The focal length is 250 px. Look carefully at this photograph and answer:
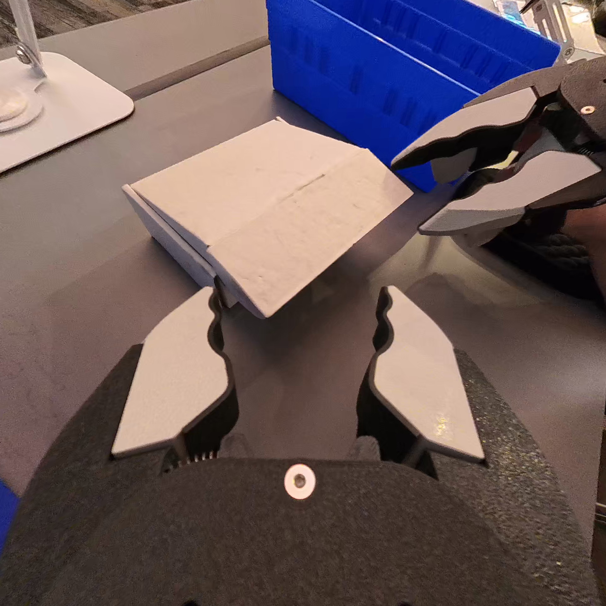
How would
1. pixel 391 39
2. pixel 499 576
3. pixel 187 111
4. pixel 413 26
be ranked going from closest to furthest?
1. pixel 499 576
2. pixel 187 111
3. pixel 413 26
4. pixel 391 39

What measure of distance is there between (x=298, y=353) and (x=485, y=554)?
165mm

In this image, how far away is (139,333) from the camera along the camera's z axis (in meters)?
0.19

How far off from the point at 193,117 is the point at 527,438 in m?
0.40

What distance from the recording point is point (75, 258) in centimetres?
21.1

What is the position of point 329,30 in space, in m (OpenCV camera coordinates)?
(0.027, -0.276, 0.258)

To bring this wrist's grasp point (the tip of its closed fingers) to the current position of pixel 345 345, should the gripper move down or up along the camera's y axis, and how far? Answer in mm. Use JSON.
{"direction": "down", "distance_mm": 44}

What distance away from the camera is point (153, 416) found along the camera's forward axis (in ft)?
0.21

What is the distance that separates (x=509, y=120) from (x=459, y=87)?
8.2 cm

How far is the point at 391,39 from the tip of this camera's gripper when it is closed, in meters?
0.48

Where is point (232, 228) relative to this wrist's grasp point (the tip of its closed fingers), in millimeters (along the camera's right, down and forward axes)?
(-40, -36, 5)

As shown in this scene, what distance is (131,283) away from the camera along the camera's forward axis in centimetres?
20.9

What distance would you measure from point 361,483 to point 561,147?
24.3 cm

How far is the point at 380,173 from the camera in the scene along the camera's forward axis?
0.19m

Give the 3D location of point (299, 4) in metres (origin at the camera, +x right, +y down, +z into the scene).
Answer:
(-0.004, -0.306, 0.261)

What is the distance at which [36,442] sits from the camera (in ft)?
0.51

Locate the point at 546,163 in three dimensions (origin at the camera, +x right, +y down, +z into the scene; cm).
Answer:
(14.4, -8.3, 15.0)

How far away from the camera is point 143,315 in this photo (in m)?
0.20

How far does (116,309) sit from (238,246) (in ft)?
0.41

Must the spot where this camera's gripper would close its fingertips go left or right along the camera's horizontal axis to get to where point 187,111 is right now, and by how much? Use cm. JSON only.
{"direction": "left", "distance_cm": 14.1}

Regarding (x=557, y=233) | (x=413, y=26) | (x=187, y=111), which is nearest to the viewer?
(x=557, y=233)

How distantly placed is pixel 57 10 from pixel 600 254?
3040 millimetres

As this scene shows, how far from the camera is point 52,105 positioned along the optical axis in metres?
0.28

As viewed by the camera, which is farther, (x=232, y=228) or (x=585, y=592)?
(x=232, y=228)

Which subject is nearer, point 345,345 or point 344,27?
point 345,345

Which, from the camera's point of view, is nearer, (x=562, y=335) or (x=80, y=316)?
(x=80, y=316)

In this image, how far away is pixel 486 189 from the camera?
0.16 metres
